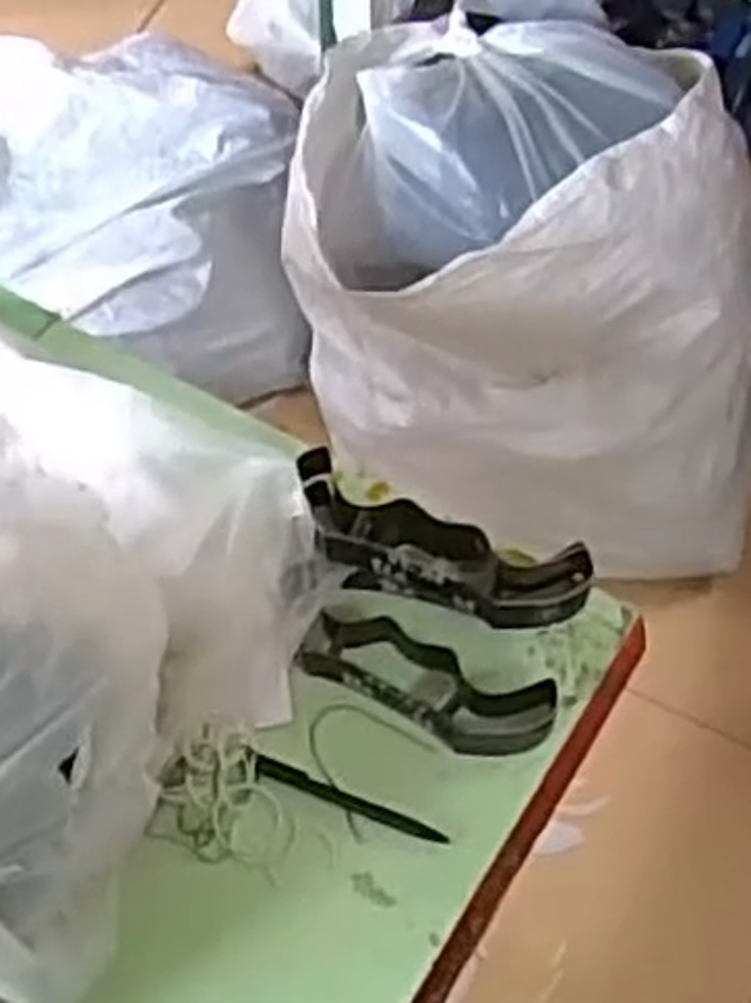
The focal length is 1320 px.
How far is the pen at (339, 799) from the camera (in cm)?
82.6
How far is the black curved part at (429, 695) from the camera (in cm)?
87.0
